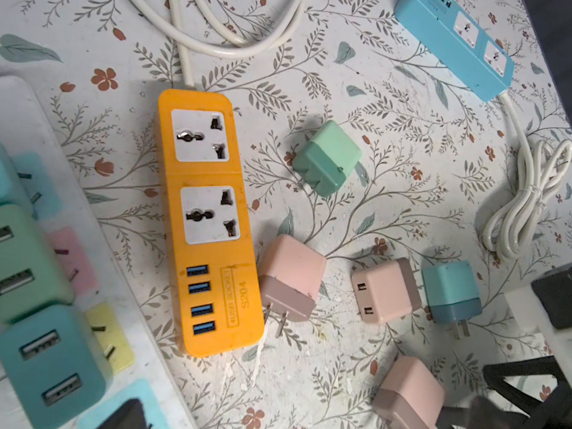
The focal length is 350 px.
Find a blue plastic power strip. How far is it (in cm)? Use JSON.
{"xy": [452, 36], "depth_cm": 39.8}
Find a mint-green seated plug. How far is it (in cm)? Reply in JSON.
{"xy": [10, 261], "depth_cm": 13.7}
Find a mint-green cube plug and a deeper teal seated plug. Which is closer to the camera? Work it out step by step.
Mint-green cube plug: pixel (326, 158), depth ≈ 27.8 cm
Deeper teal seated plug: pixel (50, 364), depth ≈ 13.5 cm
Compare the depths: 13.5 < 27.8
Answer: deeper teal seated plug
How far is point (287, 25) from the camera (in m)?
0.319
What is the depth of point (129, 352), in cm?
18.5
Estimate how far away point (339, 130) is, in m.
0.292
